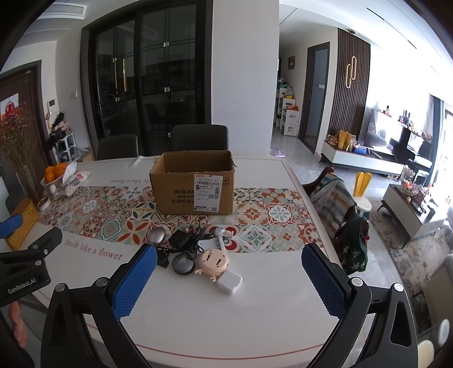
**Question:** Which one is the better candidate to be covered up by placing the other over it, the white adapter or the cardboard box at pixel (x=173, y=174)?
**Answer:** The white adapter.

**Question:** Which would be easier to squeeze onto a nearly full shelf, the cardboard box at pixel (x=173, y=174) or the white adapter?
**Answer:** The white adapter.

